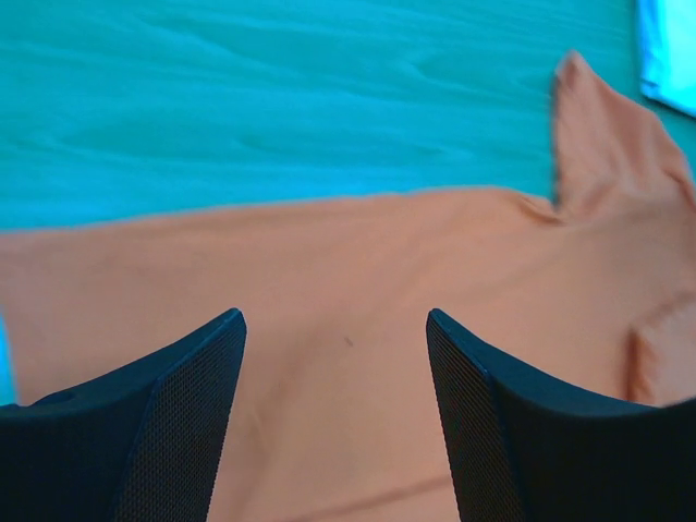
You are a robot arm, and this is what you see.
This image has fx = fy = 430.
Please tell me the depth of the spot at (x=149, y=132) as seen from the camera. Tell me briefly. Depth: 24.0 cm.
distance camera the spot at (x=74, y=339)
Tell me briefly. That's 20.9 cm.
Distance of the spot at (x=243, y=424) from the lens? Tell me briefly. Roughly 23.3 cm from the viewpoint.
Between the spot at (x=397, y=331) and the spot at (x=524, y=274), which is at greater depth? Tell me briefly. Looks like the spot at (x=524, y=274).
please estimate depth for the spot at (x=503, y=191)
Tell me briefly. I'd estimate 34.1 cm.
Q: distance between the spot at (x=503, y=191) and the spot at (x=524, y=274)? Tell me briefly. It comes to 6.8 cm.
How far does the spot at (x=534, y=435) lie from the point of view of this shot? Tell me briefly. It's 6.2 cm away.
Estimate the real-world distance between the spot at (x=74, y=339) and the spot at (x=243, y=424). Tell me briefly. Approximately 9.6 cm.
